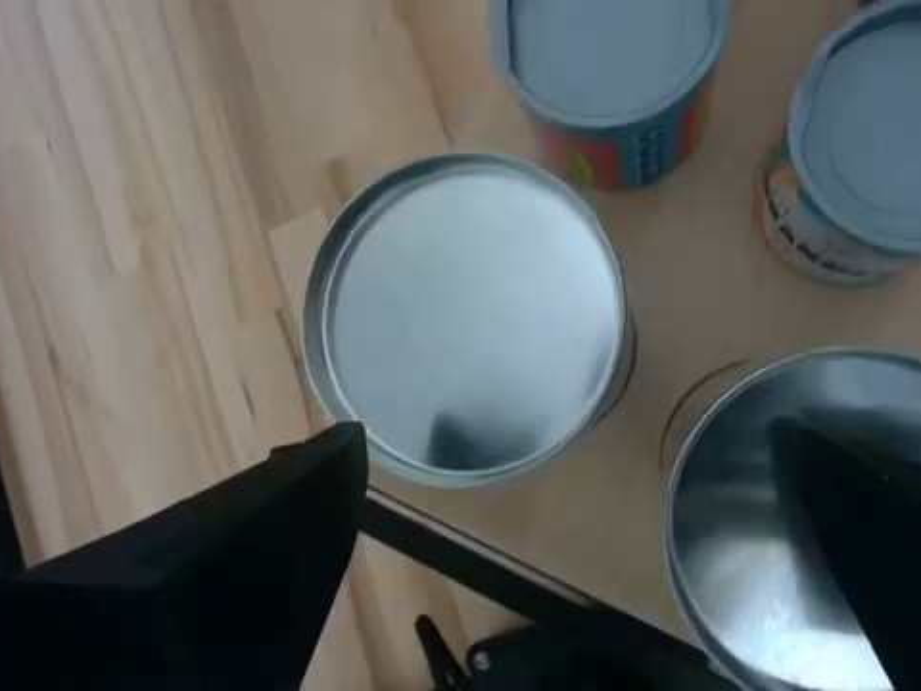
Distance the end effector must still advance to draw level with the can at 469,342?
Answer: 0.029m
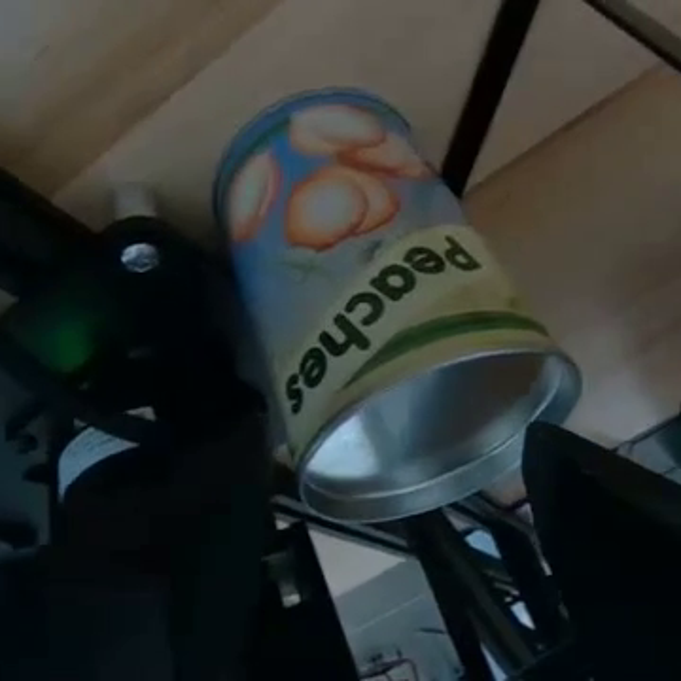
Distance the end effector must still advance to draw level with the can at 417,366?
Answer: 0.011m
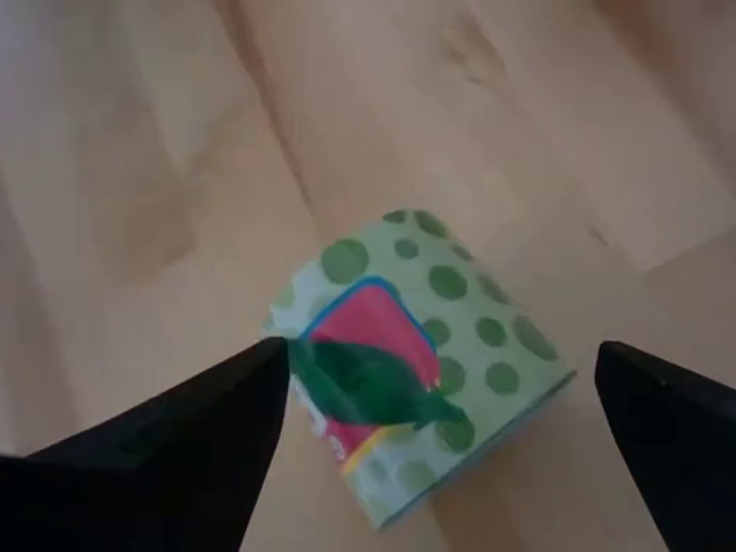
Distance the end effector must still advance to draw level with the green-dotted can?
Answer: 0.009m
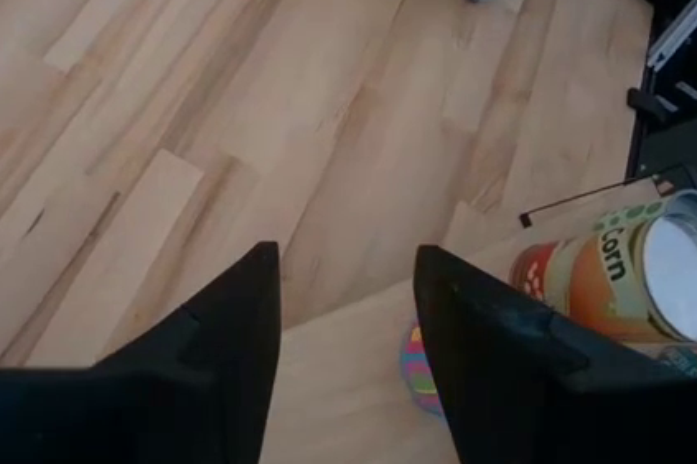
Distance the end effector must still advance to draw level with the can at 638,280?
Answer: 0.141m
